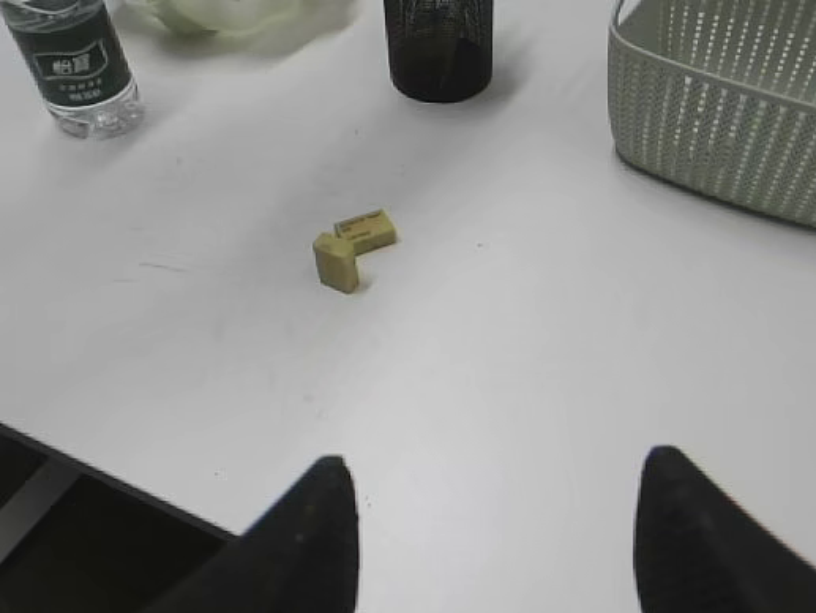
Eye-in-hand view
Which horizontal direction does the yellow eraser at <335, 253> take toward the basket at <786, 109> in this image, right or left? Right
Using the basket at <786, 109> as the origin, is the yellow eraser up or down along the image's vertical axis? Down
